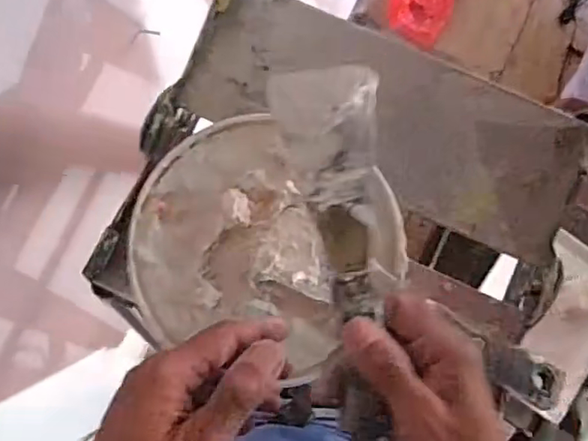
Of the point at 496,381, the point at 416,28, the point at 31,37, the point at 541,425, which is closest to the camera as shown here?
the point at 496,381

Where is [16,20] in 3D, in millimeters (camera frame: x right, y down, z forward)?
(-199, -143, 417)

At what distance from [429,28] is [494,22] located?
27.6 centimetres

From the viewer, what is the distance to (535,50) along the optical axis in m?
2.201

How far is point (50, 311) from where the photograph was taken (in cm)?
77.9

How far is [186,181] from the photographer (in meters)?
0.394

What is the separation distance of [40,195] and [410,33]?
1.787m

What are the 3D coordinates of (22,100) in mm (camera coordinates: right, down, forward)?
(-221, -97, 472)

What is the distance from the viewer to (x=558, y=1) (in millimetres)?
2176

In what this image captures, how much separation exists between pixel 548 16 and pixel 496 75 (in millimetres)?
281

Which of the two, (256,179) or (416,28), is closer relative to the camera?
(256,179)

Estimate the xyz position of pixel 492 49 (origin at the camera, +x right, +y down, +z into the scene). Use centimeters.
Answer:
(75.7, -65.4, 222.5)

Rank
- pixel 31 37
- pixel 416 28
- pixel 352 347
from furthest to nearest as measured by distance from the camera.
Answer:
pixel 416 28, pixel 31 37, pixel 352 347

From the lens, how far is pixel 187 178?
395mm

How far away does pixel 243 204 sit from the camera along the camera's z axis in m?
0.375

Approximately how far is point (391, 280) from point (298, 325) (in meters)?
0.067

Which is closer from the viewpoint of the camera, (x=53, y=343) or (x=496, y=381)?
(x=496, y=381)

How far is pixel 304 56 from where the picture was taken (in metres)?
0.425

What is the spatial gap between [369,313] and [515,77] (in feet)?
7.171

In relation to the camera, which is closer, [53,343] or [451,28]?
[53,343]

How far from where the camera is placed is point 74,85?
53.4 cm

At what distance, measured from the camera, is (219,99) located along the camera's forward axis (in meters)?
0.414

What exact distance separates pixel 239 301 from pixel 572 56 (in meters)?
2.057
